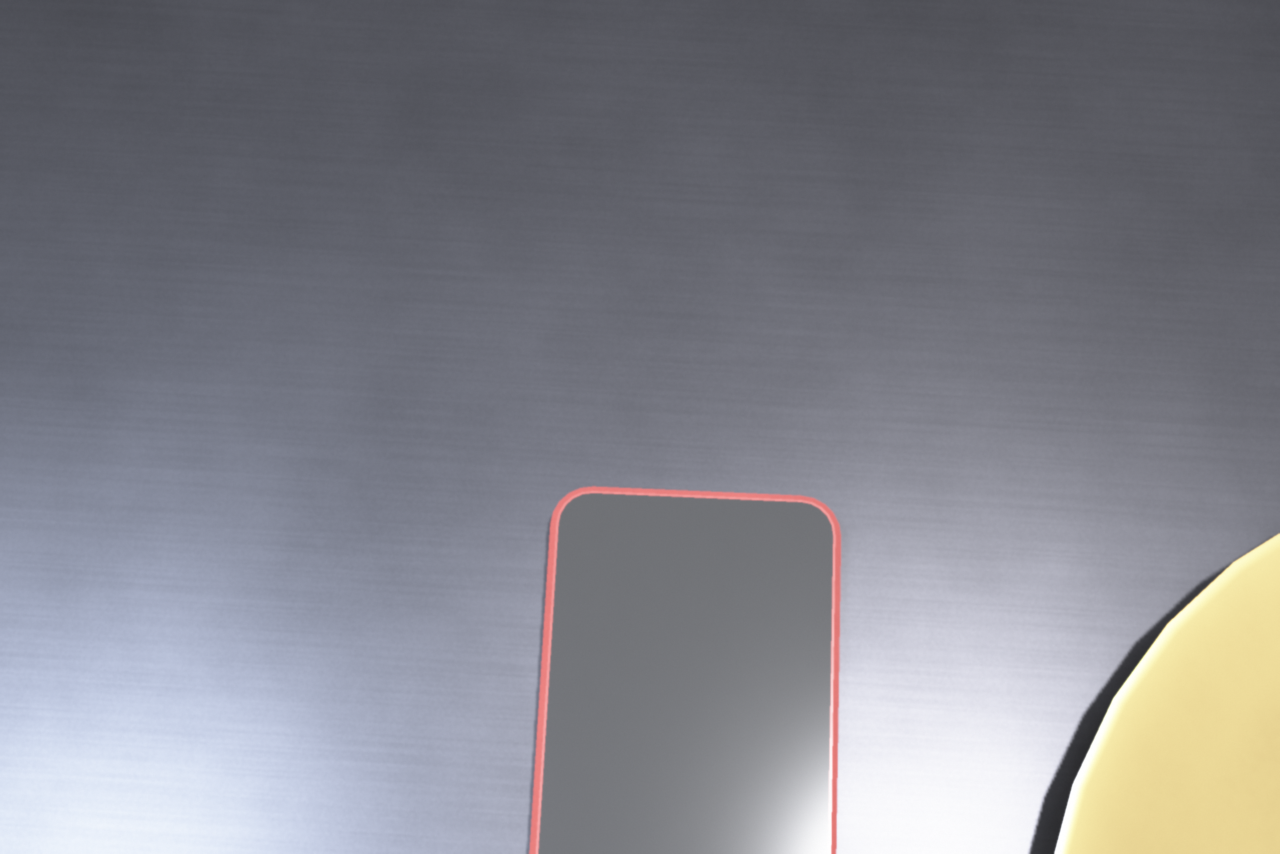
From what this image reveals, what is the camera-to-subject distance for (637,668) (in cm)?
42.1

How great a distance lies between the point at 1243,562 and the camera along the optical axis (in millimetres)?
416

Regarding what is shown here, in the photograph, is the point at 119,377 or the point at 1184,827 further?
the point at 119,377

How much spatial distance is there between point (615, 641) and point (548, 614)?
17 mm

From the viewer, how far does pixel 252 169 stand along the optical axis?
469 mm

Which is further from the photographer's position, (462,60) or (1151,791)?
(462,60)

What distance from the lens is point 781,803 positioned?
1.352ft

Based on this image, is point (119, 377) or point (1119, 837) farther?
point (119, 377)

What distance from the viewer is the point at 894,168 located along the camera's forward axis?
0.468 meters

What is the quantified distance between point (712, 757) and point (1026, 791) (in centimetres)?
7.3

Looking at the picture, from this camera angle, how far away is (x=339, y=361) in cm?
45.3

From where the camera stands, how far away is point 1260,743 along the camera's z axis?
1.356 ft

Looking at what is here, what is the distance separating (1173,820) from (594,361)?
173mm

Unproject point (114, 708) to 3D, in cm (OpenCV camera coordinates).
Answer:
(-12.3, 6.6, 42.8)

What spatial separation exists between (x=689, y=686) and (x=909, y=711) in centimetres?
5.2

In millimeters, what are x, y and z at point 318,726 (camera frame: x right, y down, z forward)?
(-75, 70, 426)

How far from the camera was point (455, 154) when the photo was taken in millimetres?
470

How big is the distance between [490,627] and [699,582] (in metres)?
0.051

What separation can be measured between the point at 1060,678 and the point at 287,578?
185 millimetres

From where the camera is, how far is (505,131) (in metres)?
0.472

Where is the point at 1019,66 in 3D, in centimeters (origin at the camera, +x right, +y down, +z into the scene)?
(9.9, -9.4, 47.6)
